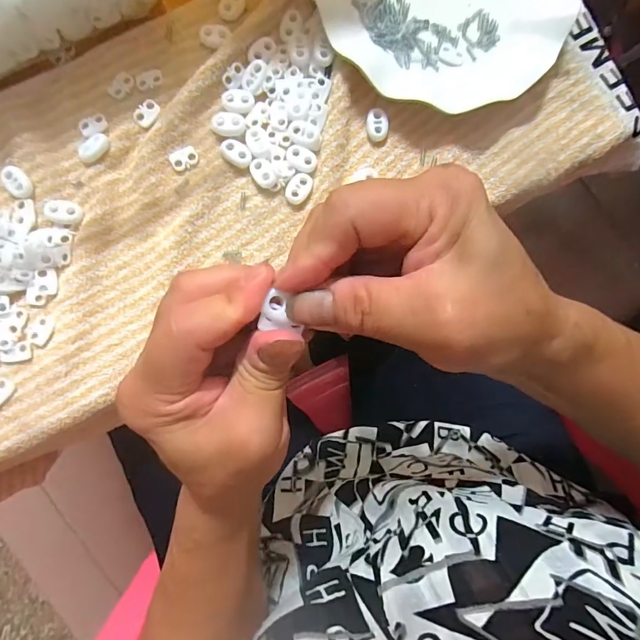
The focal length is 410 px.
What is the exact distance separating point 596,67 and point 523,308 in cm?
29.5

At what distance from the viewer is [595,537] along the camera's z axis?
0.18 metres

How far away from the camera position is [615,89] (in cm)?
31.2

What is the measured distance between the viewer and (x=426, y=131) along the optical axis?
299mm

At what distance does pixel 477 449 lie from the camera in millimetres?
323

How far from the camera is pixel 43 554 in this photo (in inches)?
28.78

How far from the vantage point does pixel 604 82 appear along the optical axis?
313mm

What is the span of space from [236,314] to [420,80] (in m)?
0.24

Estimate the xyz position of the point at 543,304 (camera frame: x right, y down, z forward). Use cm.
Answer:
(7.8, -0.5, 14.3)

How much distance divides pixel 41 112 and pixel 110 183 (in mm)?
68

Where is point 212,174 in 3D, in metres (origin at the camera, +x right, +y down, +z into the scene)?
(-0.075, -0.101, 0.284)

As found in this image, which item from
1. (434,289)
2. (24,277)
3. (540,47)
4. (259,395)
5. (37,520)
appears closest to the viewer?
(434,289)

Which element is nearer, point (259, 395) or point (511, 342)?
point (511, 342)

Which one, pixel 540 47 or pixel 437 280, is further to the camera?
pixel 540 47

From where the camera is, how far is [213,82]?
0.28 meters

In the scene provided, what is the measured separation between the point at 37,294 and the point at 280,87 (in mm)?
216

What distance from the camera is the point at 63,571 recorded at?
738 millimetres

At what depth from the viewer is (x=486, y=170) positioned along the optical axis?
300 mm

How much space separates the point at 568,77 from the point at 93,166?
35.1 cm

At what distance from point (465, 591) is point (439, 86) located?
30.2 cm

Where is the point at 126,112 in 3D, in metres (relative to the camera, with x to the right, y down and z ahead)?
(-0.134, -0.143, 0.282)

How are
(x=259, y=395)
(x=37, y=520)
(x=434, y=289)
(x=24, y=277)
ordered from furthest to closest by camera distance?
(x=37, y=520), (x=24, y=277), (x=259, y=395), (x=434, y=289)
